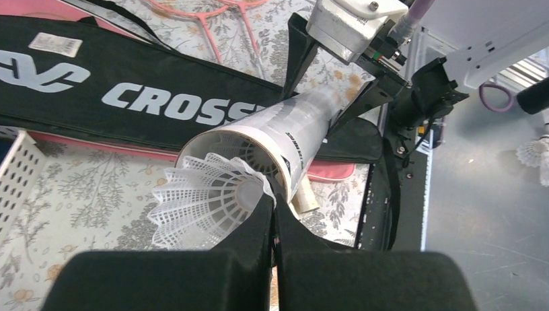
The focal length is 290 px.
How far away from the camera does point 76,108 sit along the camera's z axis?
382 millimetres

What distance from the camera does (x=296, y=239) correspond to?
86 millimetres

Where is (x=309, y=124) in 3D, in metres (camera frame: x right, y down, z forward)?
(0.028, -0.025, 0.230)

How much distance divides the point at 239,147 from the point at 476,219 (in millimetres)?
593

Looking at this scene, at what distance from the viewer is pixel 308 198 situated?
446 mm

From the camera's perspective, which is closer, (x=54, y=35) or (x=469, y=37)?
(x=54, y=35)

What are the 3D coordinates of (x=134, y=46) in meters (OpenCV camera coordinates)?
(-0.225, -0.174, 0.467)

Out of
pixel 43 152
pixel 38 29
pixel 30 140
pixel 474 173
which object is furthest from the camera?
pixel 474 173

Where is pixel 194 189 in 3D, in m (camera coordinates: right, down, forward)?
(-0.046, 0.020, 0.167)

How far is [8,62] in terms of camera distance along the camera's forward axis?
0.39 m

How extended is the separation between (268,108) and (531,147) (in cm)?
77.9

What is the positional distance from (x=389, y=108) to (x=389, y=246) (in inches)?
10.98

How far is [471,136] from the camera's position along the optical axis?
65.9 centimetres

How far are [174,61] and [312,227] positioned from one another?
354 mm

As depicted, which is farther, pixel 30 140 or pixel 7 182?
pixel 30 140

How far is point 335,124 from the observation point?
31.5 centimetres

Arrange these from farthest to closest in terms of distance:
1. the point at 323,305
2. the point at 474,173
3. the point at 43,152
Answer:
the point at 474,173
the point at 43,152
the point at 323,305

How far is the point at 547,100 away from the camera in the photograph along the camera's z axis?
2.311ft

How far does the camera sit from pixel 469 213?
57.2 cm

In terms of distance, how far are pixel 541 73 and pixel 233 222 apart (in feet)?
3.60

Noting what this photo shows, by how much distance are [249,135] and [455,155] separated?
24.53 inches

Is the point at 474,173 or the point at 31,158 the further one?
the point at 474,173

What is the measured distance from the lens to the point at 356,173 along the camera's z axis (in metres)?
0.53
